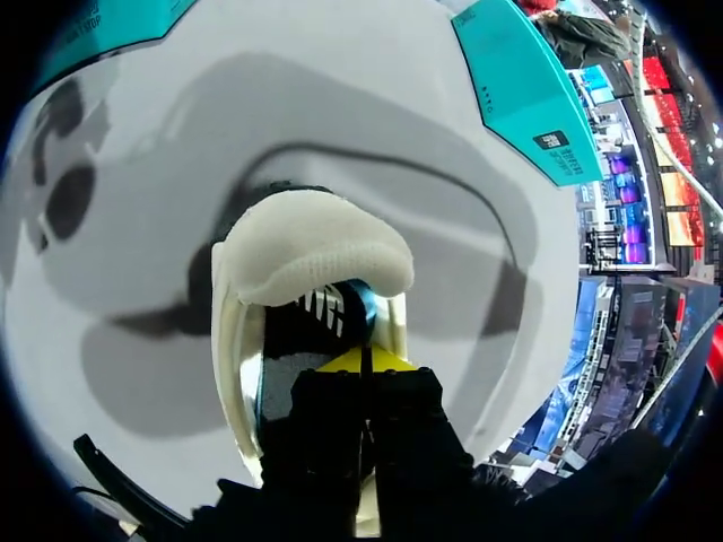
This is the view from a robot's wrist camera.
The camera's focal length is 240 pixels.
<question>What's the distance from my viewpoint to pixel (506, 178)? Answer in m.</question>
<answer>around 0.297 meters</answer>
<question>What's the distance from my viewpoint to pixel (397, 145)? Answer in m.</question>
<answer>around 0.203 meters</answer>
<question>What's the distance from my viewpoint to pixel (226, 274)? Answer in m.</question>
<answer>around 0.065 meters</answer>
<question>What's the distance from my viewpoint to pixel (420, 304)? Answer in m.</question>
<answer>around 0.215 meters</answer>
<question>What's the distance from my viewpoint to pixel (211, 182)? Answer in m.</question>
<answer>around 0.132 meters</answer>
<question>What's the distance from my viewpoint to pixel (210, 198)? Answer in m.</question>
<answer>around 0.132 meters</answer>
